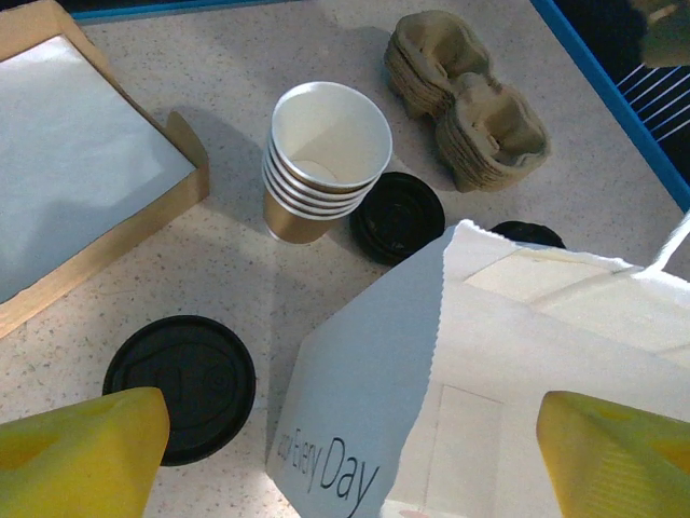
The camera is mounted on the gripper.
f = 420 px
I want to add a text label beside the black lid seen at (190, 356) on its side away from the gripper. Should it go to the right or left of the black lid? Left.
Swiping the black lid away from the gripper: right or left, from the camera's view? Left.
